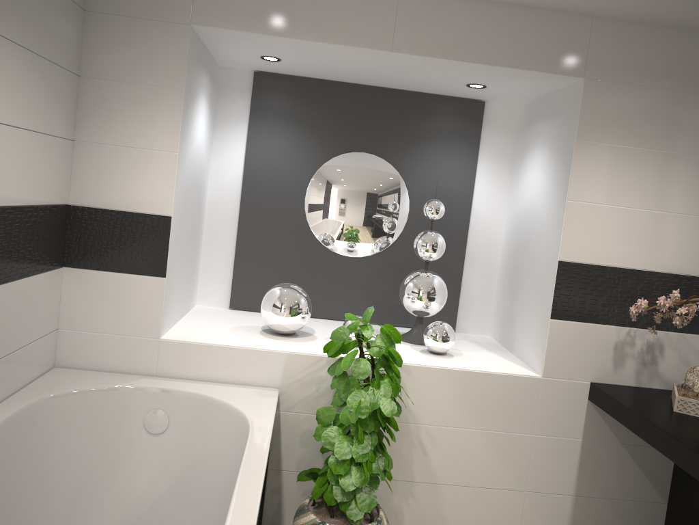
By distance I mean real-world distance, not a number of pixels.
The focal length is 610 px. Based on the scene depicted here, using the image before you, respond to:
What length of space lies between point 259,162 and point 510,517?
2288 mm

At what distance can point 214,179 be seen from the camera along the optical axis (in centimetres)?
353

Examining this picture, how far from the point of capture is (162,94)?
8.71 ft

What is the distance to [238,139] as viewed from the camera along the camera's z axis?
139 inches

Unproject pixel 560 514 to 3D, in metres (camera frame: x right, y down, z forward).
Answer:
(1.02, 1.31, 2.92)

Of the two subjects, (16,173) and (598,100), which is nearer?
(16,173)

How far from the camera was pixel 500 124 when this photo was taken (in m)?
3.61

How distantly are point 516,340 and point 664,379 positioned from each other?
2.35ft

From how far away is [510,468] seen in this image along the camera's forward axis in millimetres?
2885

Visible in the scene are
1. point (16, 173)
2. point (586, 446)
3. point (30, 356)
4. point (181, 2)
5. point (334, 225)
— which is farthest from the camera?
point (334, 225)

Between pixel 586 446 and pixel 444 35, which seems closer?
pixel 444 35

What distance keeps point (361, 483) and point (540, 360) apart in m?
1.07

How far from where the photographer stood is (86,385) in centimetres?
252

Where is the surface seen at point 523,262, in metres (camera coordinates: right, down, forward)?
(0.94, 0.11, 3.27)

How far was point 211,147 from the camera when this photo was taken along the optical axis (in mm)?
3517

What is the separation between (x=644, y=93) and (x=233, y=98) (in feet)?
7.08

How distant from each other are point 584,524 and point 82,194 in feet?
9.23

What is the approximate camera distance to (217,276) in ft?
11.7

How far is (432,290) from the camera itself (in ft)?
10.5

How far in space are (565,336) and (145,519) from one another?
204cm

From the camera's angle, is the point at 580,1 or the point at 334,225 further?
the point at 334,225

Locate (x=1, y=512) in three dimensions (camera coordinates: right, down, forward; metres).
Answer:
(-1.20, 0.93, 2.08)

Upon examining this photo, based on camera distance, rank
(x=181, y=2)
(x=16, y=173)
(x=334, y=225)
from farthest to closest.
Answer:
(x=334, y=225) > (x=181, y=2) > (x=16, y=173)
